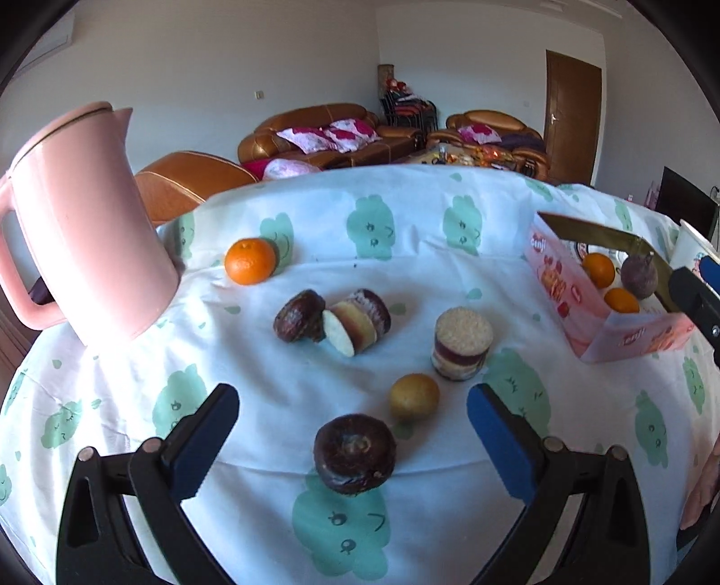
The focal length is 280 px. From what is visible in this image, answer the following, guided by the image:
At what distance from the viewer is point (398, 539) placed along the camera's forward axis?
0.090 meters

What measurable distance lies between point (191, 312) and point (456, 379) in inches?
8.32

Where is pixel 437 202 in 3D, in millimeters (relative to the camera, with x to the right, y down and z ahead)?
(82, -101, 243)

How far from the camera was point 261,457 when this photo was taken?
0.124 meters

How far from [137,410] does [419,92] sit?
15.568 feet

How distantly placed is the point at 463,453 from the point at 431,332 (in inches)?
3.36

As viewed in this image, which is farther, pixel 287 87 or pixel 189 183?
pixel 287 87

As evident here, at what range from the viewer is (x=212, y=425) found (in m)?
0.078

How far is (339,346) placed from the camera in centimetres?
17.0

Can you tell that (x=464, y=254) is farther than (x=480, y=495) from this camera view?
Yes

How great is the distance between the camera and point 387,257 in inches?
9.76

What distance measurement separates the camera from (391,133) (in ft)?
9.490

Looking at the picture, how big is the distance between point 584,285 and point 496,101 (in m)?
4.398

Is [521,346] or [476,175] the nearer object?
[521,346]

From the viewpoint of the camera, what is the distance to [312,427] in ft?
0.449

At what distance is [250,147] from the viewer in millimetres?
2015

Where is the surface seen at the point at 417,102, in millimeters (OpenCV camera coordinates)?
(938, -2925, 3040)

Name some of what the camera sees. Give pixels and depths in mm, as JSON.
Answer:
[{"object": "desk", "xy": [405, 234], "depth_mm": 250}, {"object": "small yellow fruit", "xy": [414, 397], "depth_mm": 128}, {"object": "dark passion fruit", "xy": [354, 453], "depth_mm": 105}]
